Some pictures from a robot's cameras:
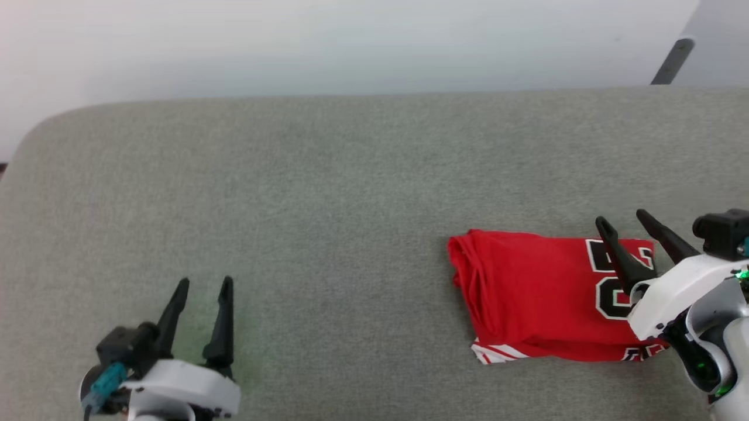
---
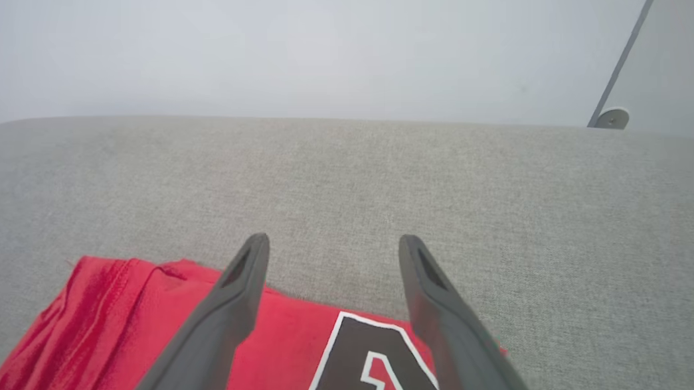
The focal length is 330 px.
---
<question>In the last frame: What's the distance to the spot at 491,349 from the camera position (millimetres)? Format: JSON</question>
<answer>{"value_mm": 68}</answer>
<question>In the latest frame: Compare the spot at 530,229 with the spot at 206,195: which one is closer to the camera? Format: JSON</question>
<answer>{"value": "spot at 530,229"}</answer>
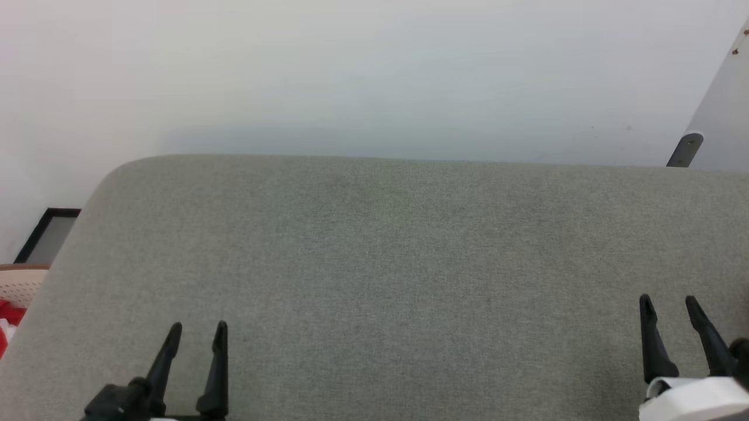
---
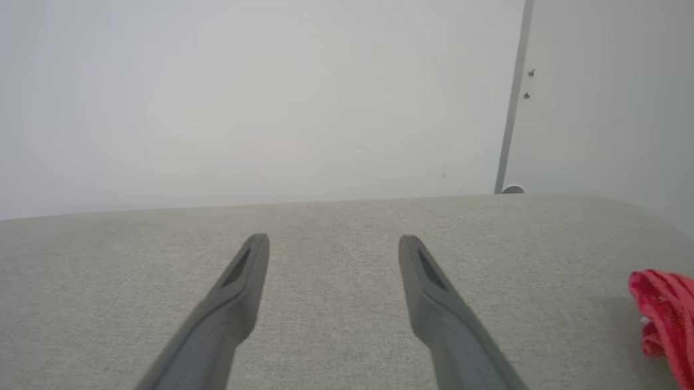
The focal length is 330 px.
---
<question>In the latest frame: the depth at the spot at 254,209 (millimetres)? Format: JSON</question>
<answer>{"value_mm": 450}</answer>
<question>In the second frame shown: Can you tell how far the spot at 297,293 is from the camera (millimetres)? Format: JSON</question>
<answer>{"value_mm": 217}</answer>
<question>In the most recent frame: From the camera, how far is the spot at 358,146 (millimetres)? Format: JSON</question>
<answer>{"value_mm": 615}</answer>
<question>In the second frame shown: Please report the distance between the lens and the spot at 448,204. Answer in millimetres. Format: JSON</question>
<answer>{"value_mm": 263}</answer>
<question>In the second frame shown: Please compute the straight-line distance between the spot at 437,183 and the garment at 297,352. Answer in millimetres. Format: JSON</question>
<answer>{"value_mm": 183}</answer>
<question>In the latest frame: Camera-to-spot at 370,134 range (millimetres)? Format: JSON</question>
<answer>{"value_mm": 604}</answer>
